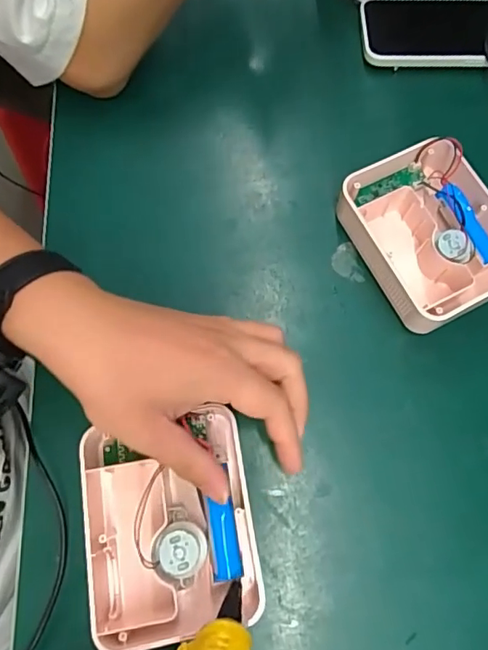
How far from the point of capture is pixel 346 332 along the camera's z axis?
0.39m

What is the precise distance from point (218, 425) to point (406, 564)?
0.15 m

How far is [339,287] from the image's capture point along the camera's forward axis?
40.3cm

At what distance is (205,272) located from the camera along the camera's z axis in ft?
1.35

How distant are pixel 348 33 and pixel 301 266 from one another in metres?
0.24

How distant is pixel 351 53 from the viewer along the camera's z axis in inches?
18.17

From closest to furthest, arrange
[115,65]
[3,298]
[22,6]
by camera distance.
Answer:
[3,298], [22,6], [115,65]

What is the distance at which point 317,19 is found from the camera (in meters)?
0.49

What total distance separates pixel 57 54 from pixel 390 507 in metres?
0.41

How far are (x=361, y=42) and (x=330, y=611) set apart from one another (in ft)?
1.50

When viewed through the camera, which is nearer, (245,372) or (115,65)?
(245,372)

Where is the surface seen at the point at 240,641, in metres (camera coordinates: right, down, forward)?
(-0.001, 0.162, 0.285)

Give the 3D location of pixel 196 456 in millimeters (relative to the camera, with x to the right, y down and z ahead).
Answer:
(-28, 77, 322)

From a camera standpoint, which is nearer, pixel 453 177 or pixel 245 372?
pixel 245 372

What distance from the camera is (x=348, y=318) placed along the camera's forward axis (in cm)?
39.6

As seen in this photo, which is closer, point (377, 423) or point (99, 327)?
point (99, 327)

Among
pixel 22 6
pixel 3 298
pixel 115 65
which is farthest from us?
pixel 115 65

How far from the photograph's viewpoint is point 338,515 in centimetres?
36.5

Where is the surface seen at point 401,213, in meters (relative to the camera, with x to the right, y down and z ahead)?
(0.125, -0.090, 0.403)

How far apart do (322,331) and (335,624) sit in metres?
0.19

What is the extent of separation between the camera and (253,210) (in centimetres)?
42.0

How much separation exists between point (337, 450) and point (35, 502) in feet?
1.16

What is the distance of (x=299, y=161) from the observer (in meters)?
0.44
